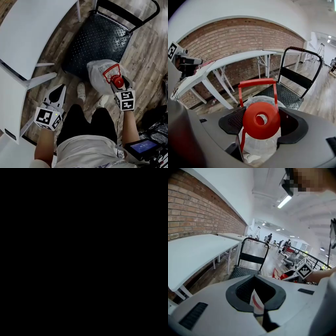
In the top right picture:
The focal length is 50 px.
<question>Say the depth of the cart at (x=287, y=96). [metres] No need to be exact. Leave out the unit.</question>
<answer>0.63</answer>
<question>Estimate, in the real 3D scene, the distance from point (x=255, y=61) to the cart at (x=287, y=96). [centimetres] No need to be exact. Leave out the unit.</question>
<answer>99</answer>
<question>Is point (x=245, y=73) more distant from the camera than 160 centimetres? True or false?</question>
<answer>false</answer>
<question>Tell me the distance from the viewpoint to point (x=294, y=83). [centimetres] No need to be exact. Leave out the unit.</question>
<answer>100</answer>
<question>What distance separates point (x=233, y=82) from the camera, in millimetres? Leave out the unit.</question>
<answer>1185</answer>
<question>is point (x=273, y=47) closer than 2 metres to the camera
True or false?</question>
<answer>true</answer>
